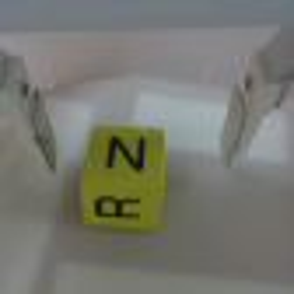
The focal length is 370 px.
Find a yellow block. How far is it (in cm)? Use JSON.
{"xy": [127, 176], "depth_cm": 15.2}
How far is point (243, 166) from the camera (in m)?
0.207
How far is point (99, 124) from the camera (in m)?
0.221
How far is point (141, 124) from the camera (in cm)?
22.4
